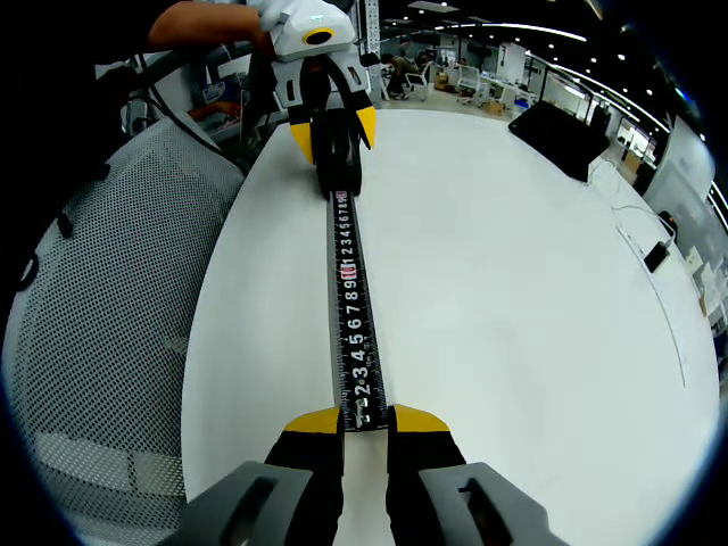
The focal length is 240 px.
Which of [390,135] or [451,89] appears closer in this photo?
[390,135]

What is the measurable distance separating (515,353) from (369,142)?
24.0 cm

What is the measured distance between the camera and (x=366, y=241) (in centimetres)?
20.3

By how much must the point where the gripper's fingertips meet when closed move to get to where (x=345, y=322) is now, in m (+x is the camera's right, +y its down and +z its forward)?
(-0.017, -0.040, 0.026)

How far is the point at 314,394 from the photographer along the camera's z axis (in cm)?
13.6

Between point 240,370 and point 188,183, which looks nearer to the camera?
point 240,370

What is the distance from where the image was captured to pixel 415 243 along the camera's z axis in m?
0.200

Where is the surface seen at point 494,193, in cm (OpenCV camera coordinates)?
(15.2, -11.2, 24.2)

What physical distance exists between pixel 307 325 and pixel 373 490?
11.6 centimetres

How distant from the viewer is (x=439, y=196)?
23.7cm

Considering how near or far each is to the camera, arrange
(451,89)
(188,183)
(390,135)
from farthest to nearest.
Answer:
(451,89) > (390,135) > (188,183)

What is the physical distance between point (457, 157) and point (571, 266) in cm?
21.5

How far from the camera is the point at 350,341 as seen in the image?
14.2 centimetres

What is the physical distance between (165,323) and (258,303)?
10.1 cm

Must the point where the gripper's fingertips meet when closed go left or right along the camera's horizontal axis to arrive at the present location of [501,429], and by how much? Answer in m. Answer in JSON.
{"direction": "right", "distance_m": 0.081}

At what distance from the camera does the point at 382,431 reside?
11.9 centimetres

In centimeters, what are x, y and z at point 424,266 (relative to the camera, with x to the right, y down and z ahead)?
(4.6, -1.7, 18.6)

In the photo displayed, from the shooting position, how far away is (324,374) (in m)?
0.143

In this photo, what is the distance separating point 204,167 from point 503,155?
1.486 feet

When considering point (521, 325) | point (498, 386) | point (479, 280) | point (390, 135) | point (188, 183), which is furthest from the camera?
point (390, 135)

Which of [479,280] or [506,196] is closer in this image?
[479,280]

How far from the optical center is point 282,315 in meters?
0.167

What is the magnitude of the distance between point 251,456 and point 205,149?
35.8 centimetres

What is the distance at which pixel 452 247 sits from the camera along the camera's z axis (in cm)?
19.7

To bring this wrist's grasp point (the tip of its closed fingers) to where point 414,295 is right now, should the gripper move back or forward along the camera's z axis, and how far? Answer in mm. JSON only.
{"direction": "forward", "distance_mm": 47}

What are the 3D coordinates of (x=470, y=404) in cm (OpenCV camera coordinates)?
(6.5, 7.2, 12.8)

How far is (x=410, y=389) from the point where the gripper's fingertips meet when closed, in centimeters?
2.5
